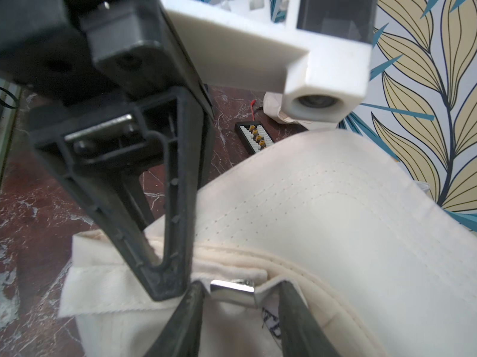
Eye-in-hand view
how far to the small connector board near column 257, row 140 from the fingertips
A. 74 cm
B. 37 cm
-> B
